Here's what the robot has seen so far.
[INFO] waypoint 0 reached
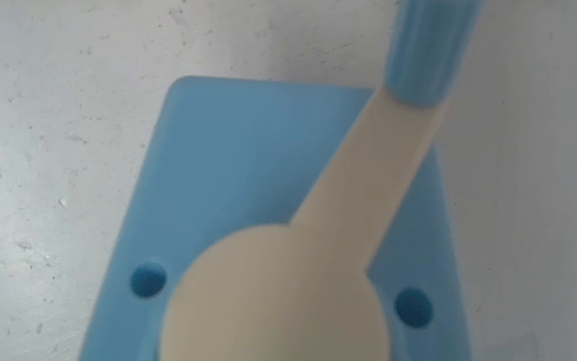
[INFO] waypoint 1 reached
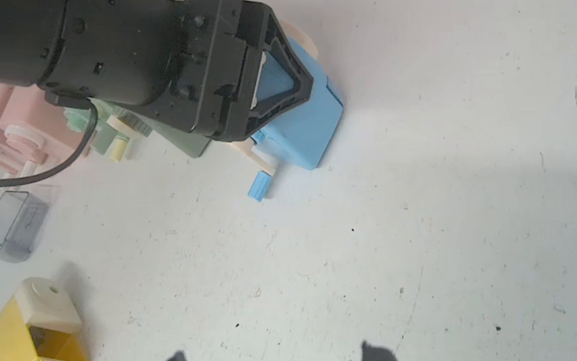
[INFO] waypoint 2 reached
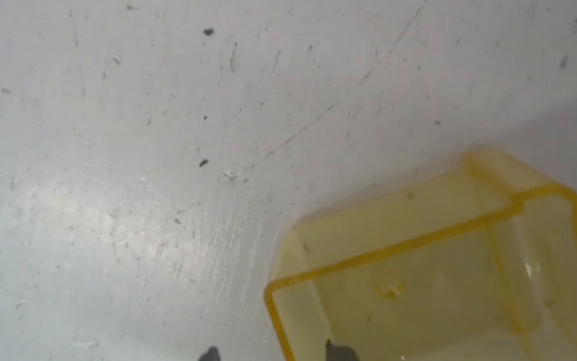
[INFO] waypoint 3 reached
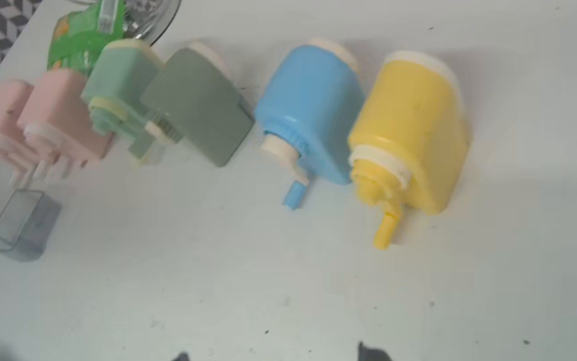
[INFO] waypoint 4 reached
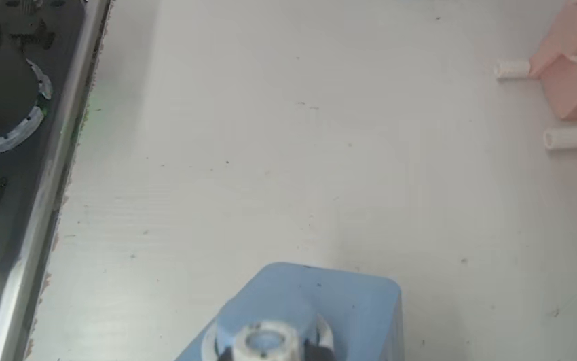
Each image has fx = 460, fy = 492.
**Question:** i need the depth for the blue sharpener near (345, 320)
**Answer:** Looks like 157 mm.

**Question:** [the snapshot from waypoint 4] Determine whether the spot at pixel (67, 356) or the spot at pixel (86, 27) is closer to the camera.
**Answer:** I'd say the spot at pixel (67, 356).

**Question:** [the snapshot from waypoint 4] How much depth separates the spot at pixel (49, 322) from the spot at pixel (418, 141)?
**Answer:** It's 68 mm deeper.

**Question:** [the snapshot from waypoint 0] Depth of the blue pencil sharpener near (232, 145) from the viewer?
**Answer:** Its depth is about 87 mm.

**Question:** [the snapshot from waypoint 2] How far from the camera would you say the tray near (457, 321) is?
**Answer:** Its depth is about 124 mm.

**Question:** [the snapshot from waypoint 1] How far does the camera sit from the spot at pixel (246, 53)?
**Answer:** That's 225 mm.

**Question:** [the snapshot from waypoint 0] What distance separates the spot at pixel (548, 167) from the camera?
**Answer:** It's 286 mm away.

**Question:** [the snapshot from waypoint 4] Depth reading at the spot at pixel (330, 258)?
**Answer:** 276 mm or so.

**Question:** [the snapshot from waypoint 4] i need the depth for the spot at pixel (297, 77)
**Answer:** Maybe 324 mm.

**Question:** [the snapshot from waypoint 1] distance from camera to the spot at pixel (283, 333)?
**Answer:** It's about 282 mm away.

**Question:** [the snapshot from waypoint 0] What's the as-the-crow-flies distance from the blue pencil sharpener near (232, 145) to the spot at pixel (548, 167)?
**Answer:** It's about 254 mm.

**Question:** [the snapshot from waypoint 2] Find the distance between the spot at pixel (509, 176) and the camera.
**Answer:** Around 115 mm.

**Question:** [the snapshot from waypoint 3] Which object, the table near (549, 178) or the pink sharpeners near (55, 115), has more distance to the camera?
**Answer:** The pink sharpeners, it's more distant.

